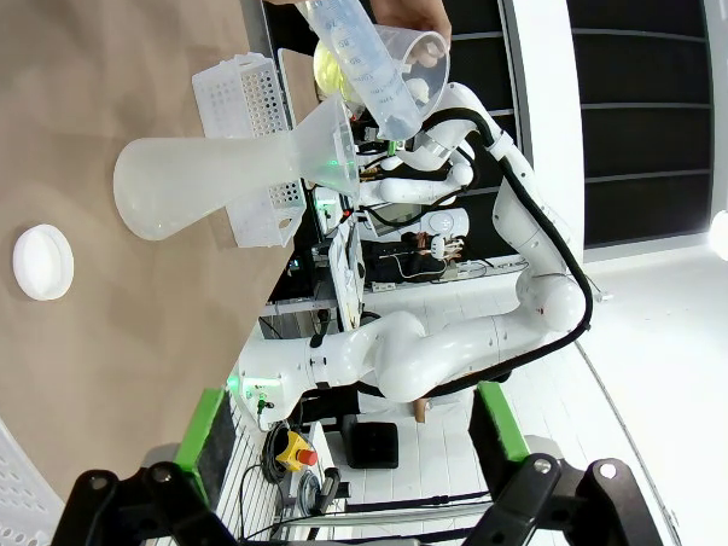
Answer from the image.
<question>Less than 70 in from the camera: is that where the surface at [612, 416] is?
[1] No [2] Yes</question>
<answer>[1]</answer>
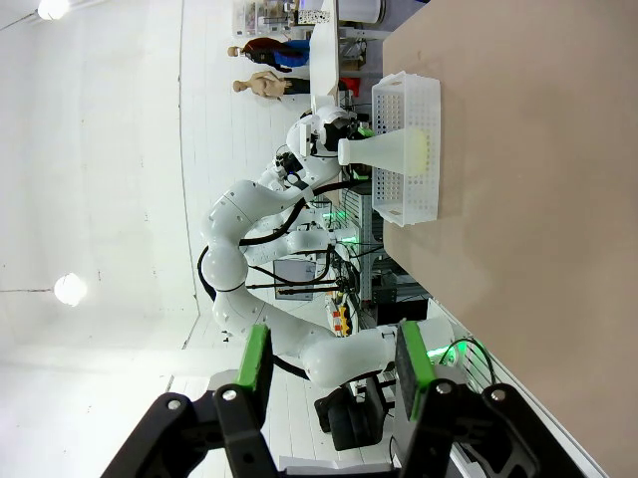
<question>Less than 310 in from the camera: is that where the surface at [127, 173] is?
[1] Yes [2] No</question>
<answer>[1]</answer>
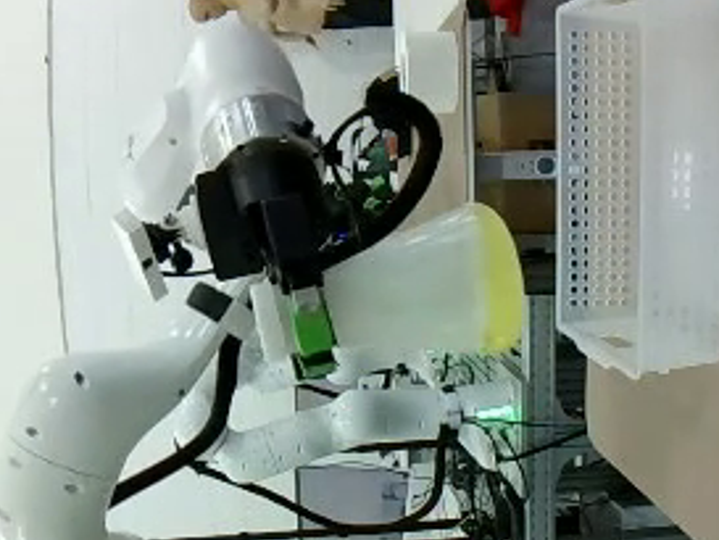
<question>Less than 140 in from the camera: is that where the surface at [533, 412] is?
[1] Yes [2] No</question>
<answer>[1]</answer>
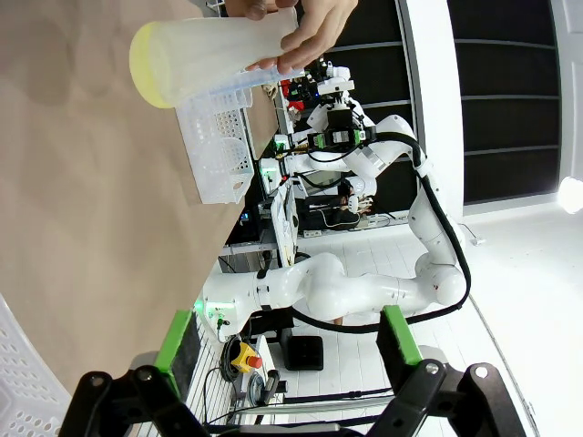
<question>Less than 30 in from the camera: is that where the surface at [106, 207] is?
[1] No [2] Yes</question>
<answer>[2]</answer>
